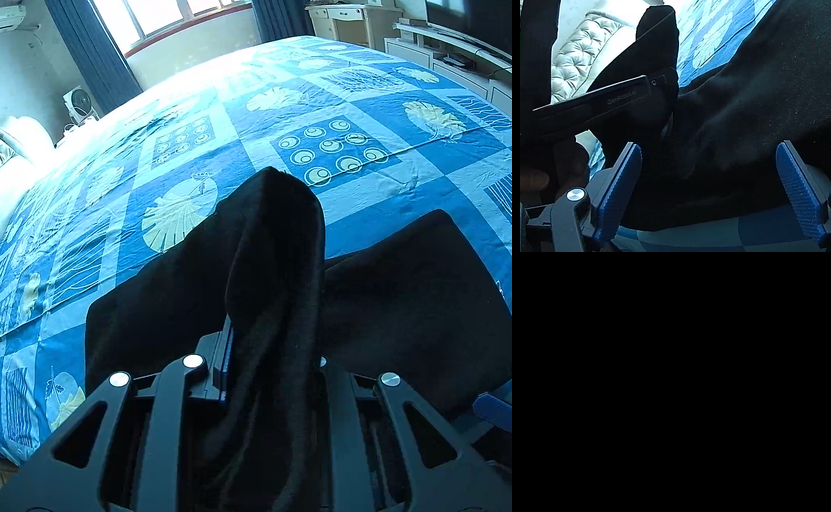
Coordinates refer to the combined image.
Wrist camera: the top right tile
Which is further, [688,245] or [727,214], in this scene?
[688,245]

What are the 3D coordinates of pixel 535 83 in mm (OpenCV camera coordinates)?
(-93, -23, 138)

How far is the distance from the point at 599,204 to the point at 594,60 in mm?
1671

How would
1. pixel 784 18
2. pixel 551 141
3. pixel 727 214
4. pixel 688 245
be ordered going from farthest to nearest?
pixel 688 245, pixel 727 214, pixel 784 18, pixel 551 141

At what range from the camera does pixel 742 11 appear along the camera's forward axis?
380mm

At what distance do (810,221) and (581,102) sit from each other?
132 mm

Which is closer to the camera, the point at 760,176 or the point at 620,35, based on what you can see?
the point at 760,176

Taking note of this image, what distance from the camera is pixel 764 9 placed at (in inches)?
11.80

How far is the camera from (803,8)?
0.14 m

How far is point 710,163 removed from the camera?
0.19m

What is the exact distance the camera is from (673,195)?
23.3cm

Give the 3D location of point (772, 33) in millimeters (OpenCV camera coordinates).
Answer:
(79, -75, 176)

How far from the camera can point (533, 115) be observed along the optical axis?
0.422 ft

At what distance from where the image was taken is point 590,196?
0.09m

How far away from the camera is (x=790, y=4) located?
15.2cm

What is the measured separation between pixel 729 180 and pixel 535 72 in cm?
15.4

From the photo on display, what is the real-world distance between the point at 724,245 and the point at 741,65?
0.549 ft
